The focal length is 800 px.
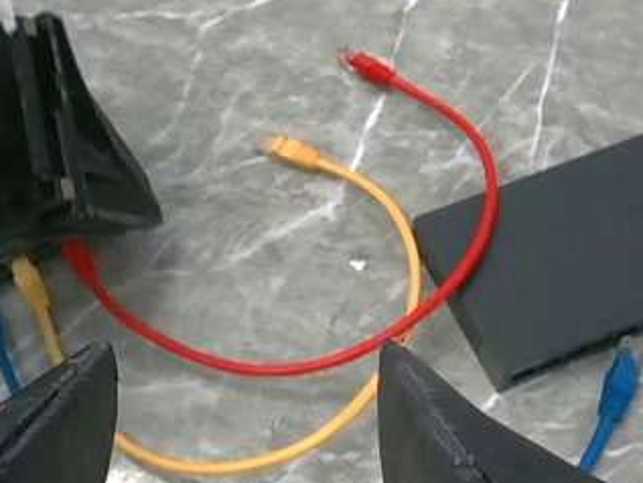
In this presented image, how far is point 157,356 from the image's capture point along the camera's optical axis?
421 millimetres

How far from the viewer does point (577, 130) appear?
49.5 cm

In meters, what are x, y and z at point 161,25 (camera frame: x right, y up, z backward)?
(-0.114, 0.153, -0.564)

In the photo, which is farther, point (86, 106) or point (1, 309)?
point (1, 309)

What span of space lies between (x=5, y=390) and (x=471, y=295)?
0.817ft

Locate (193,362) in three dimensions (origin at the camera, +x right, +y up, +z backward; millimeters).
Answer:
(-68, -64, -418)

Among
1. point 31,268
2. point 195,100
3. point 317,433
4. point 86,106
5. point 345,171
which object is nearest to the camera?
point 317,433

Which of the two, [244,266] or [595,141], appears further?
[595,141]

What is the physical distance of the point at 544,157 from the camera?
484mm

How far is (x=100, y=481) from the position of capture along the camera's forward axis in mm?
132

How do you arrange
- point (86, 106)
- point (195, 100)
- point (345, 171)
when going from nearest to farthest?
point (86, 106), point (345, 171), point (195, 100)

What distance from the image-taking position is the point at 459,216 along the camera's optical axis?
0.433 meters

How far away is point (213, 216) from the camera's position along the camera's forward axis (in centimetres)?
47.1

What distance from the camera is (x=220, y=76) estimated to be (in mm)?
534

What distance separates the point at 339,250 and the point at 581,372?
0.142 meters

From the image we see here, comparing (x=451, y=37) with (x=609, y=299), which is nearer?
(x=609, y=299)

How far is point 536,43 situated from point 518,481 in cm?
49.3

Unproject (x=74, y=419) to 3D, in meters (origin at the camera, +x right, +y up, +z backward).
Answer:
(-0.037, -0.026, -0.115)

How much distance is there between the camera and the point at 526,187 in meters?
0.441

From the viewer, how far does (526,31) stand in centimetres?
54.3

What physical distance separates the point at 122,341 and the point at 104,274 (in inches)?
1.79

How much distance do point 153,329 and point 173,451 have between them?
71mm

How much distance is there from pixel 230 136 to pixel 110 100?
3.55 inches
